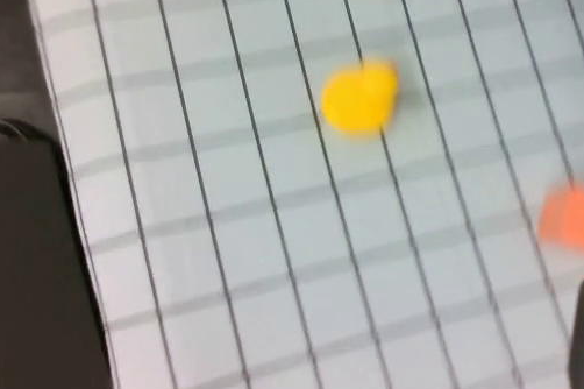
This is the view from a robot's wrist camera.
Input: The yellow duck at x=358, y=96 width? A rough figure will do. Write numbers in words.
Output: Two inches.
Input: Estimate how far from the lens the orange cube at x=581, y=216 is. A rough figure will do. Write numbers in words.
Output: Seventeen inches.
